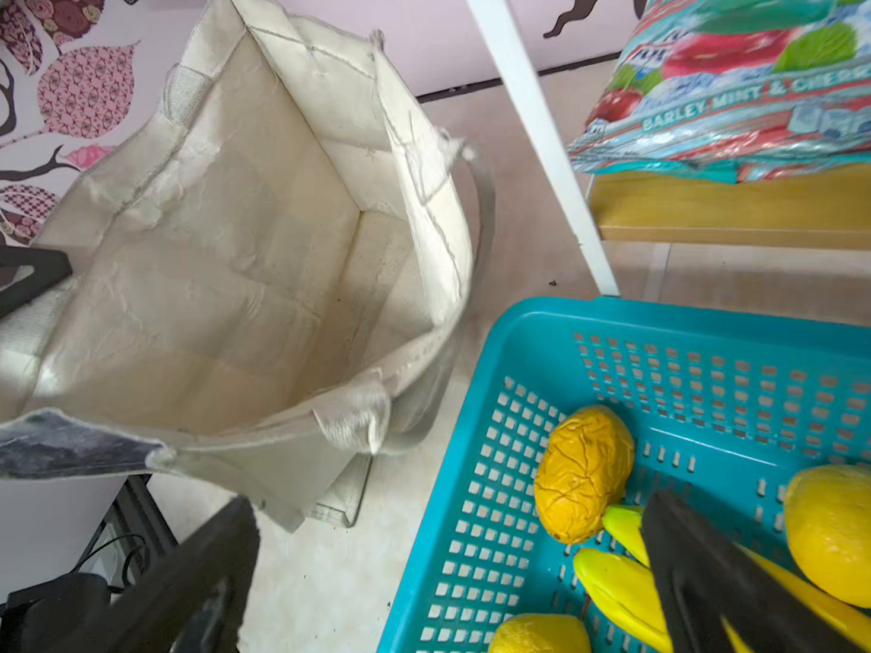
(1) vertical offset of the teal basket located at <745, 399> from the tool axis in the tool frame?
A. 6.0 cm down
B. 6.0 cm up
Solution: A. 6.0 cm down
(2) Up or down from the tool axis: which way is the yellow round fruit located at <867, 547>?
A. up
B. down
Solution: B. down
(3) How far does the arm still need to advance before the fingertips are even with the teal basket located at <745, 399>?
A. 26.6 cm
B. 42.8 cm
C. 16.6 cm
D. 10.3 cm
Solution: D. 10.3 cm
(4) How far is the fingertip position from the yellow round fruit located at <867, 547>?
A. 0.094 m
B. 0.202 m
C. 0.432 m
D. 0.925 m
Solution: B. 0.202 m
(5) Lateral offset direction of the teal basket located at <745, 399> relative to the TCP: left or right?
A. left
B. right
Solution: B. right
